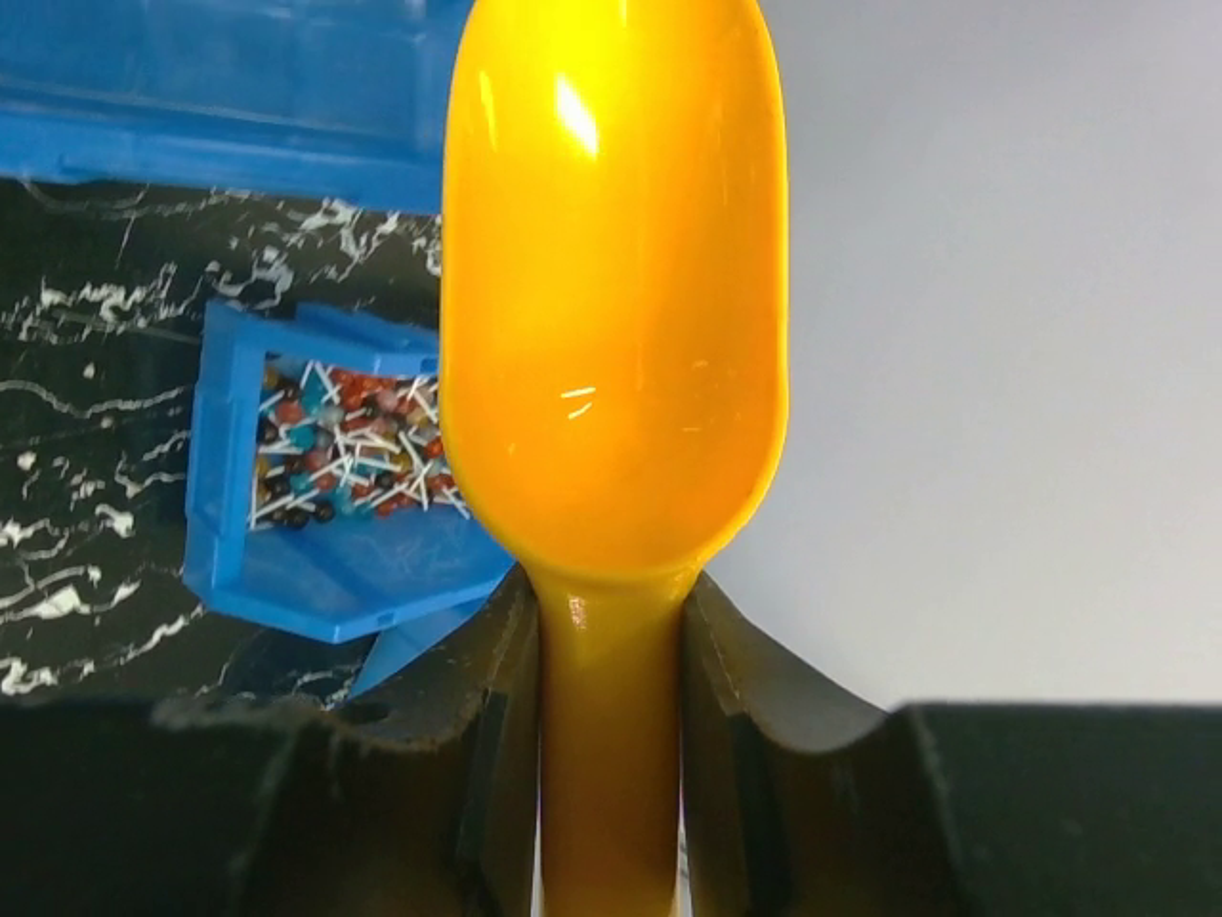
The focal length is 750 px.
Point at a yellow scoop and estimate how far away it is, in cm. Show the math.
Position in the image: (611, 289)
Edges: (449, 458), (778, 458)
Apparent size = 778 - 449 = 329 px
Physical size: about 5.1 cm
Depth = focal length * physical size / apparent size = 750 * 5.1 / 329 = 11.6 cm
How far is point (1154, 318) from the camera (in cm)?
42.0
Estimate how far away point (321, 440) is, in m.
0.443
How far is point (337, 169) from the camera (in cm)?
22.8
